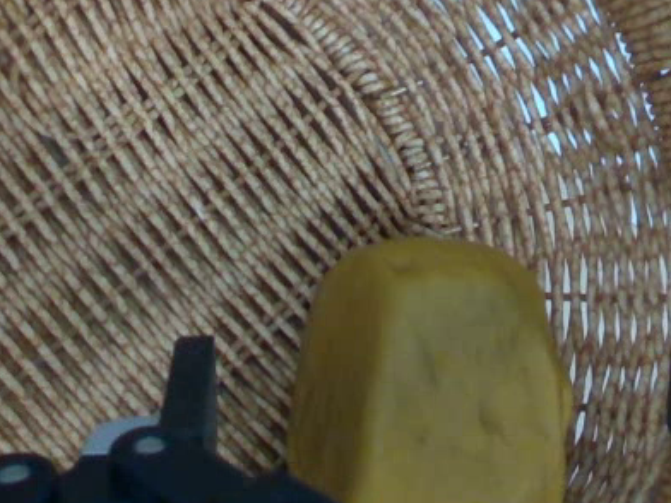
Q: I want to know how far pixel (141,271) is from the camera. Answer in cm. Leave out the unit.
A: 25.6
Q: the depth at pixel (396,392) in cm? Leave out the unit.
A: 21.5
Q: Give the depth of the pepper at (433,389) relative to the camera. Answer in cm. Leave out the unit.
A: 21.6
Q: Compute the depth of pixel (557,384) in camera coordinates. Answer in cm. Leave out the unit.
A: 22.7
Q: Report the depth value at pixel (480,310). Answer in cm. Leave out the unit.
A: 22.3
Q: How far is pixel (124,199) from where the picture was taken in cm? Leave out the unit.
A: 25.7
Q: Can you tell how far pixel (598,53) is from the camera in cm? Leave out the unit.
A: 25.2
